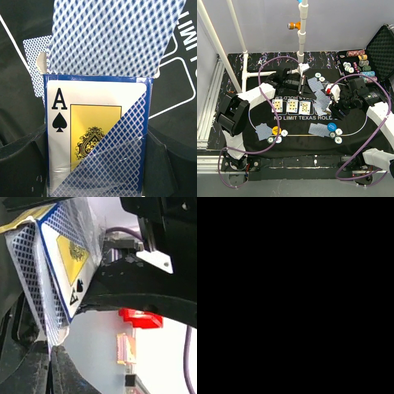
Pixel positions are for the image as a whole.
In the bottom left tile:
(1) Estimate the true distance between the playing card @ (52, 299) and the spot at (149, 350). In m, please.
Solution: 0.915 metres
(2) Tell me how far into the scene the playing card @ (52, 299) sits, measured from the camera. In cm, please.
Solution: 20.1 centimetres
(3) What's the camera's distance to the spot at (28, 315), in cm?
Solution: 49.6 centimetres
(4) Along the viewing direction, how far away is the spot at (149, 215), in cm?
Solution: 24.2 centimetres
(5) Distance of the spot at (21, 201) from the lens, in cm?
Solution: 22.1 centimetres
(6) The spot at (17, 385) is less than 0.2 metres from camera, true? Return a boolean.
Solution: True
